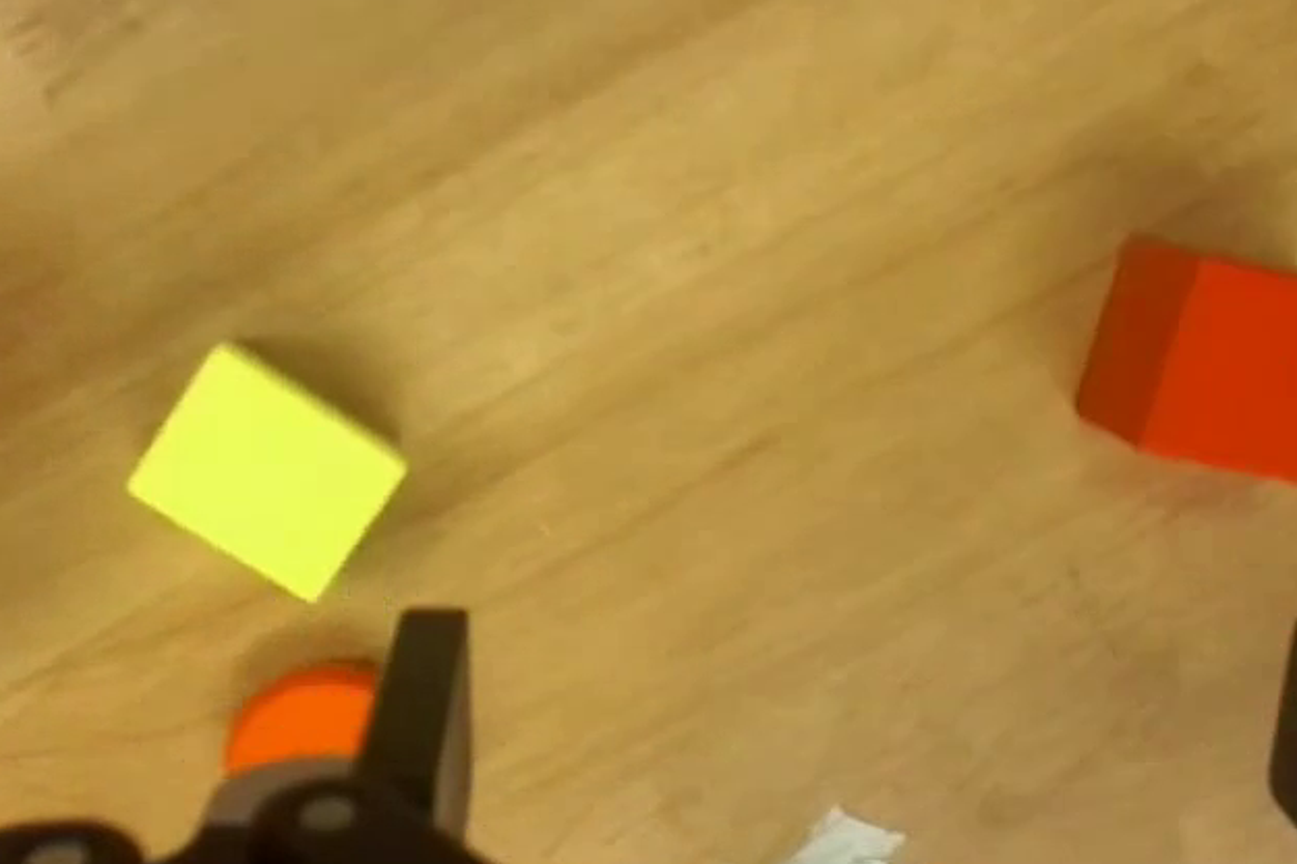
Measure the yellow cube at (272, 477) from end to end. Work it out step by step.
Real span ≈ 3.4 cm
Opposite edges: (172, 413), (361, 533)
Apparent span = √((361 − 172)² + (533 − 413)²) = 224 px
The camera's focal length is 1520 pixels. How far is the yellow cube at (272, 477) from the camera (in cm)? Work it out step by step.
Distance = focal length × real span / apparent span = 1520 × 3.4 / 224 = 23.1 cm
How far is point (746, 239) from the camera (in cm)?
25.5
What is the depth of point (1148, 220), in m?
0.258
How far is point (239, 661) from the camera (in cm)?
26.9
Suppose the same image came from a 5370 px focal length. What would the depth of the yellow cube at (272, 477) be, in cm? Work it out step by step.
Distance = focal length × real span / apparent span = 5370 × 3.4 / 224 = 81.5 cm
